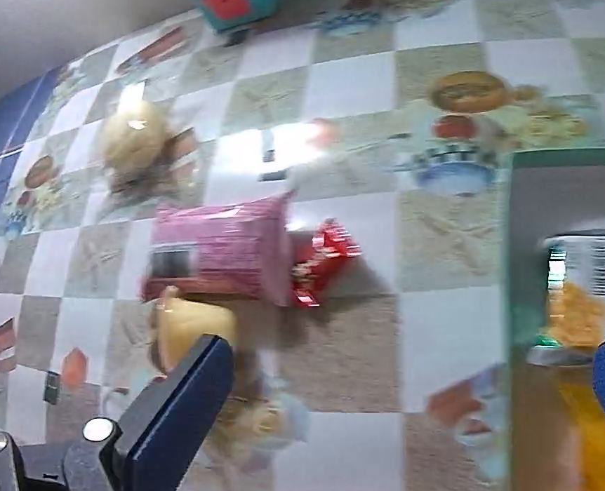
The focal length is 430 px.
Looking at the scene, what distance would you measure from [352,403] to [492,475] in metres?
0.077

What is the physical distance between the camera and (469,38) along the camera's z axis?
0.904 ft

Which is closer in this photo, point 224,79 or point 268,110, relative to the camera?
point 268,110

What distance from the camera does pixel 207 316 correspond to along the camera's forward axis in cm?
22.4

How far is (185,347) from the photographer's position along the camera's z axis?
8.52 inches

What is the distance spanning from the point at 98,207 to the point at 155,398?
11.64 inches

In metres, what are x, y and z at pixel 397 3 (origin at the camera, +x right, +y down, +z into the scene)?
(0.072, -0.206, 0.321)

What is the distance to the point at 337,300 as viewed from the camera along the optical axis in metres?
0.230

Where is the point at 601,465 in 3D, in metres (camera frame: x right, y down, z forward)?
(0.125, 0.105, 0.141)

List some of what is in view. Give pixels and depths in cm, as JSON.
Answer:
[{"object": "pink packet", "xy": [223, 254], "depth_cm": 22.8}]

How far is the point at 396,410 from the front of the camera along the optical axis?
0.195 meters

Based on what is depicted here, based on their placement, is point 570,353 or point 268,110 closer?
point 570,353

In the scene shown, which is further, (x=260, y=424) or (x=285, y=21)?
(x=285, y=21)

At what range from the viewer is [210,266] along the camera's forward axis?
23.0 cm

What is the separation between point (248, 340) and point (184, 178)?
137 millimetres

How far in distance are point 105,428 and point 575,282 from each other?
0.179m

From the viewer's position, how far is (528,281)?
18.2cm

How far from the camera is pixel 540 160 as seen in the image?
0.191 meters
